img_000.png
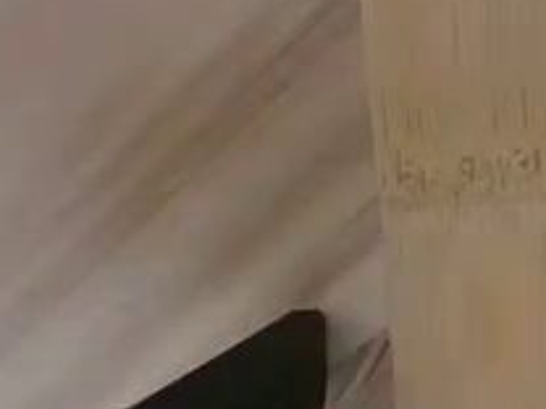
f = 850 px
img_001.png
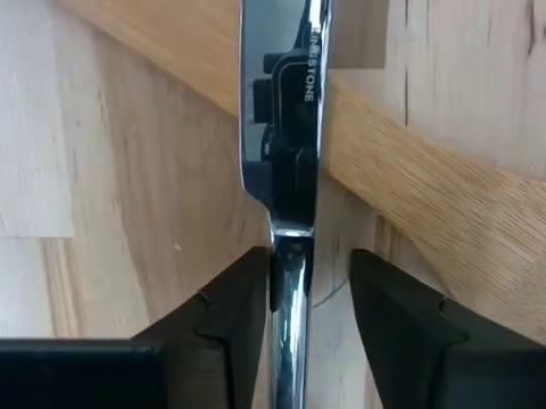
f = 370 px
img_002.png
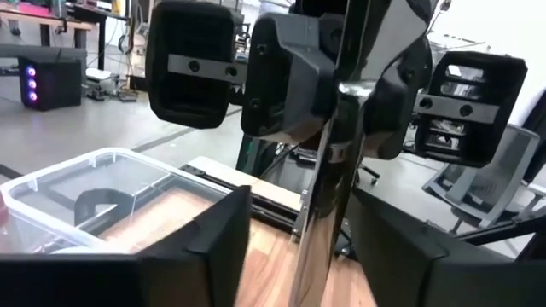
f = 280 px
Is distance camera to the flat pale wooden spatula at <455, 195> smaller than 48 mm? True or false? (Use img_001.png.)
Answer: False
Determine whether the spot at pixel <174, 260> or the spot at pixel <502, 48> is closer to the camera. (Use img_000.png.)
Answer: The spot at pixel <502, 48>
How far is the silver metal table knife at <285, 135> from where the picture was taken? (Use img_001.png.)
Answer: Approx. 89 mm
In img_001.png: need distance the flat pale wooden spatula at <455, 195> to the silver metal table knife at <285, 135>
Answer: Approx. 53 mm
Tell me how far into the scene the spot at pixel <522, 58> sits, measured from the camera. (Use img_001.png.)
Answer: Approx. 100 mm
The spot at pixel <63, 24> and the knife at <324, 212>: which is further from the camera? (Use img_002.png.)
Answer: The spot at pixel <63, 24>
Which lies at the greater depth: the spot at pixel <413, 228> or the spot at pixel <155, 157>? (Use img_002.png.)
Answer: The spot at pixel <155, 157>
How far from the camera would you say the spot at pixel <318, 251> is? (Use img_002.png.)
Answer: Approx. 95 mm
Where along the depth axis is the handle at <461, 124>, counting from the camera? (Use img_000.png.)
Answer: Approx. 86 mm
